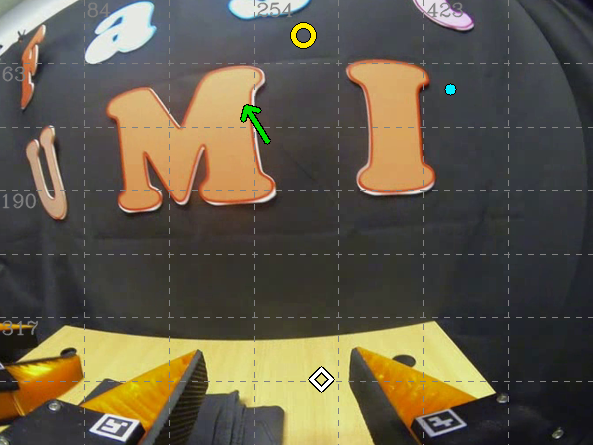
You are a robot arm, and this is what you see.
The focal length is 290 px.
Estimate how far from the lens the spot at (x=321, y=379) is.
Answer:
Roughly 0.471 m.
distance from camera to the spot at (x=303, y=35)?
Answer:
Roughly 0.474 m.
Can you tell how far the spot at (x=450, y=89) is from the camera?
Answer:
Roughly 0.484 m.
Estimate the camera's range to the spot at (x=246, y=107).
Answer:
Roughly 0.506 m.
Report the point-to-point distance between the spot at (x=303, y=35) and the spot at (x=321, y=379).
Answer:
Roughly 0.787 m.
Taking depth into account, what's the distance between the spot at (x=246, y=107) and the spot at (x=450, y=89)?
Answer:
Roughly 0.436 m.
